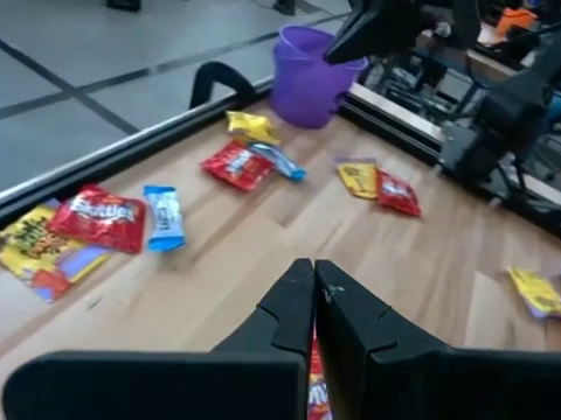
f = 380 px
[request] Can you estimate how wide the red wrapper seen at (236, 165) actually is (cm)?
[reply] 6.6
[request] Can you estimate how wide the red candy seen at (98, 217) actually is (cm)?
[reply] 7.3
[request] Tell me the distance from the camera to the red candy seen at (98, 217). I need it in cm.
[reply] 35.1
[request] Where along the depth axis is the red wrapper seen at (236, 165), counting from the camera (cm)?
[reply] 47.6
